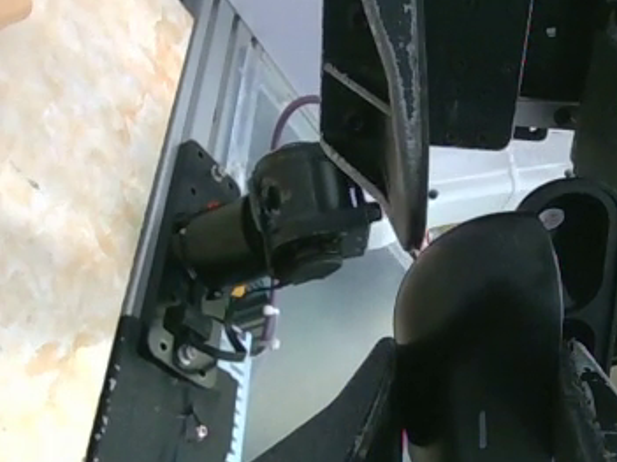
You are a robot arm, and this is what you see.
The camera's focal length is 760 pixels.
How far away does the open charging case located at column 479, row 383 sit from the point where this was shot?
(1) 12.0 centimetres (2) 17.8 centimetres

(1)

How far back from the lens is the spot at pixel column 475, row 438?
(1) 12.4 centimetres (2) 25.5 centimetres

(1)

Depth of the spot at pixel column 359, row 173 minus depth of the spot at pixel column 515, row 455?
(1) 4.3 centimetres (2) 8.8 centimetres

(2)

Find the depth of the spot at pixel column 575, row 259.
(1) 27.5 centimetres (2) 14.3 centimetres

(2)

